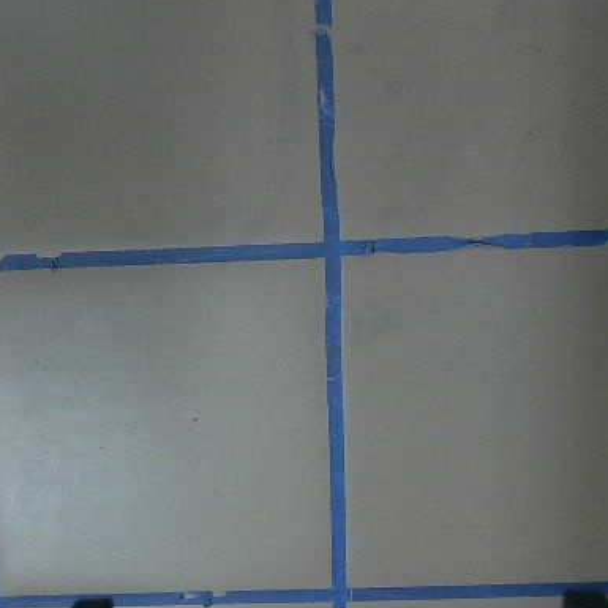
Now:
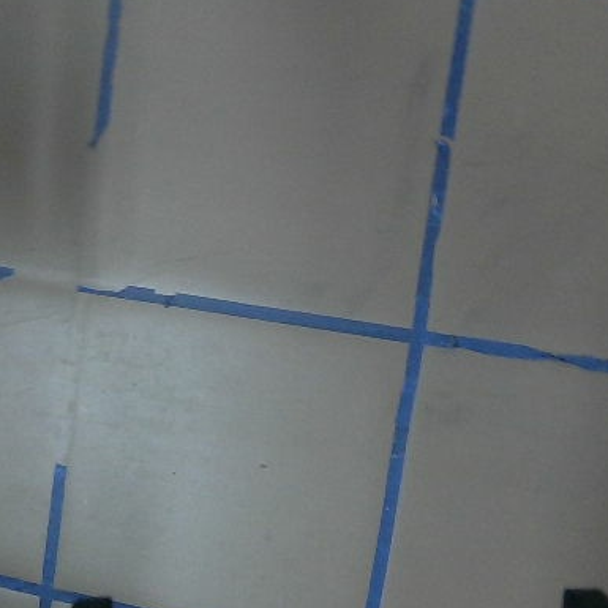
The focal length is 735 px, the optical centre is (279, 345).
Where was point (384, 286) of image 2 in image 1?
[286, 201]
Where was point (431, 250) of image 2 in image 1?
[329, 152]
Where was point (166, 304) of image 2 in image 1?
[52, 267]
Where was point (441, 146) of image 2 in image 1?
[319, 35]
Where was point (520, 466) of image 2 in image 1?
[461, 362]
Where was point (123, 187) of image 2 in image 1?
out of view
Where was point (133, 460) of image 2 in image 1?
[54, 443]
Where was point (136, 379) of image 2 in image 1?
[38, 356]
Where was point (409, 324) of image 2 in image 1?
[320, 237]
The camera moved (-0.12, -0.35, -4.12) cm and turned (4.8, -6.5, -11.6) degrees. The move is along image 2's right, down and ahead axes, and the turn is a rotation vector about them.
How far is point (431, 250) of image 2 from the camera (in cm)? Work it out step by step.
In image 1: (329, 152)
Lens distortion: small
With the camera's turn undone = (329, 152) rotated by (-4.8, 6.5, 11.6) degrees = (443, 236)
Shift in y = 236 - 250 = -14 px
Pixels from centre = 236 - 345 = -109 px
Depth = (focal length * move down - pixels from centre * move ahead) / shift = (735 * (-0.35) - (-109) * (-4.12)) / (-14) = (-257.25 - 449.08) / (-14) = -706.33 / (-14) = 50.5 cm
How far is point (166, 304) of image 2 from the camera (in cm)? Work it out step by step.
In image 1: (52, 267)
Lens distortion: small
With the camera's turn undone = (52, 267) rotated by (-4.8, 6.5, 11.6) degrees = (155, 296)
Shift in x = 155 - 166 = -11 px
Pixels from centre = 155 - 279 = -124 px
Depth = (focal length * move right - pixels from centre * move ahead) / shift = (735 * (-0.12) - (-124) * (-4.12)) / (-11) = (-88.2 - 510.88) / (-11) = -599.08 / (-11) = 54.5 cm
